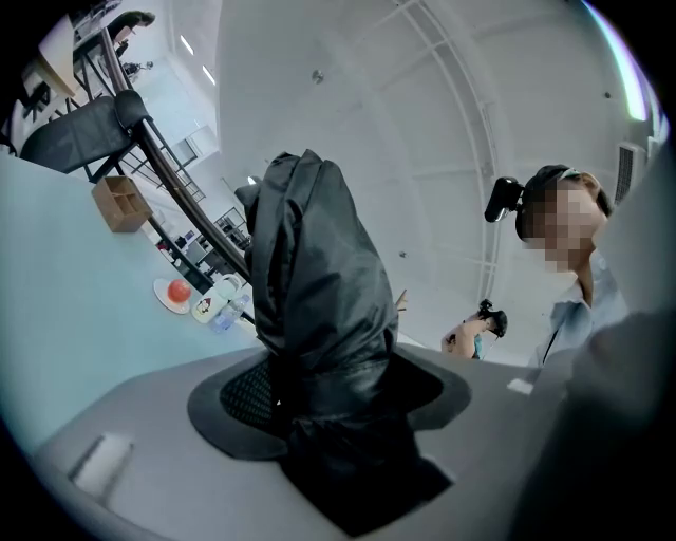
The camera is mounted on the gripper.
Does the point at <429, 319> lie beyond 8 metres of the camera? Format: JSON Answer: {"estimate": false}
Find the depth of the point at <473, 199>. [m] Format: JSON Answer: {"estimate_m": 1.77}
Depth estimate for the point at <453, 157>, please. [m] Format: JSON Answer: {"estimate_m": 1.61}
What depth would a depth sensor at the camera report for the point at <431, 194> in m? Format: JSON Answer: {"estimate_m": 2.27}
